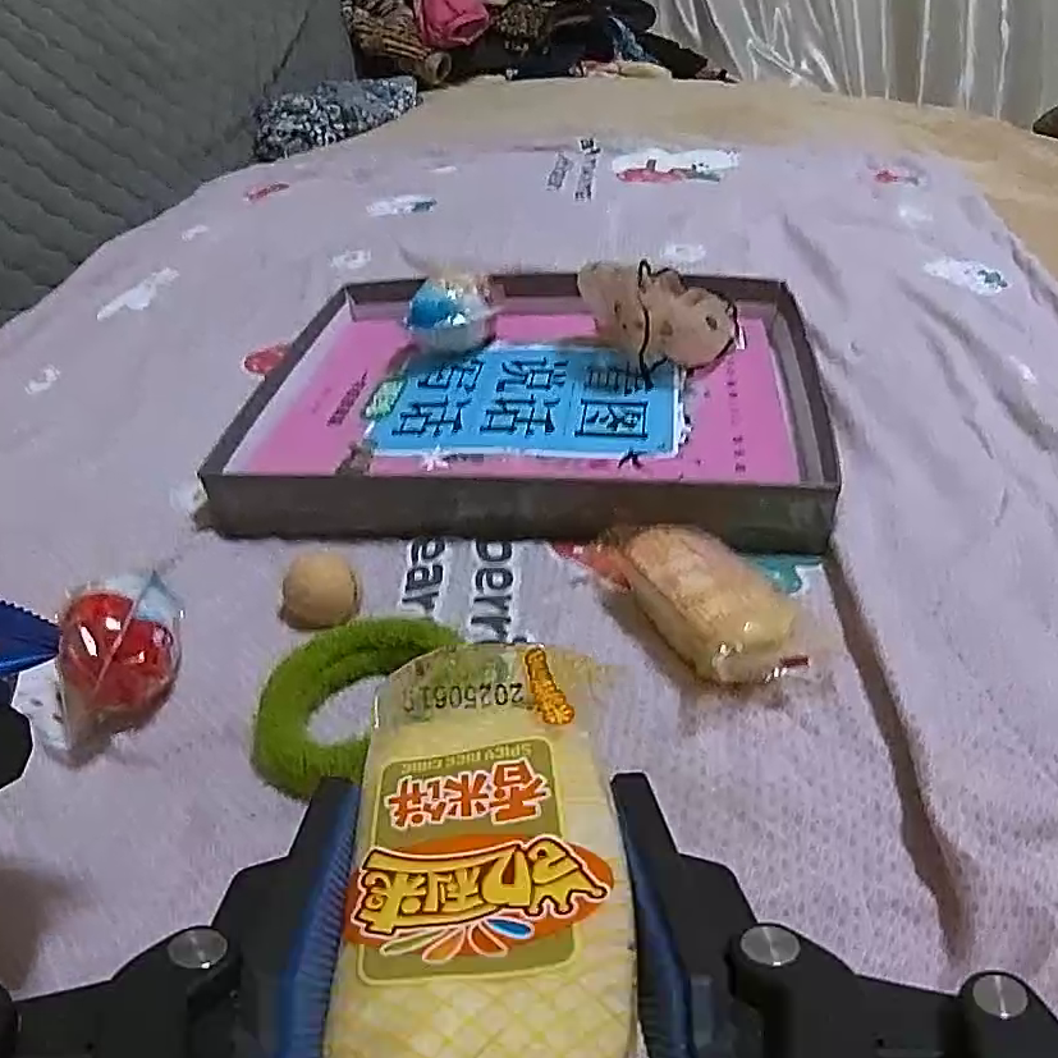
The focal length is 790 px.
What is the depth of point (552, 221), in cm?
62.7
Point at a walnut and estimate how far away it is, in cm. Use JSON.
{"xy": [323, 591], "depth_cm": 32.0}
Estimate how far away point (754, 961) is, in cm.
7.3
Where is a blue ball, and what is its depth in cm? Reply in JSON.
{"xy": [450, 310], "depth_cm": 45.0}
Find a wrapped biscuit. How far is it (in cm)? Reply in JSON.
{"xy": [706, 604], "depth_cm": 26.0}
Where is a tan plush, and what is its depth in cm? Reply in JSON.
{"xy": [662, 316], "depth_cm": 40.2}
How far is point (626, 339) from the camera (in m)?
0.437
